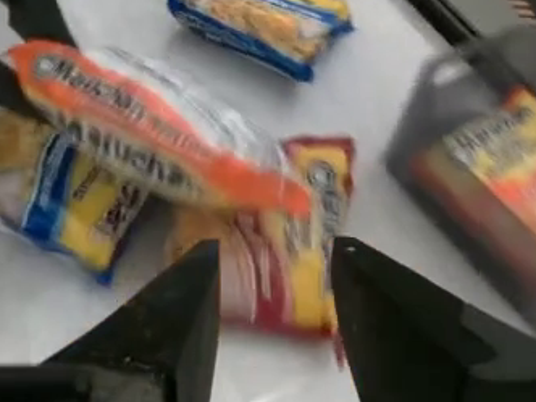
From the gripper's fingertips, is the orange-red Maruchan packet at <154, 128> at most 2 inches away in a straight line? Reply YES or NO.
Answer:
NO
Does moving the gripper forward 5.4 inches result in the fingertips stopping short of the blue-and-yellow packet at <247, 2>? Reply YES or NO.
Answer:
YES
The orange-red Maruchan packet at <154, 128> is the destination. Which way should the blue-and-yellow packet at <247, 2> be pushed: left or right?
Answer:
left
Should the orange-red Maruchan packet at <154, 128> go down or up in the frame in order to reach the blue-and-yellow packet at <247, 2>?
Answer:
up
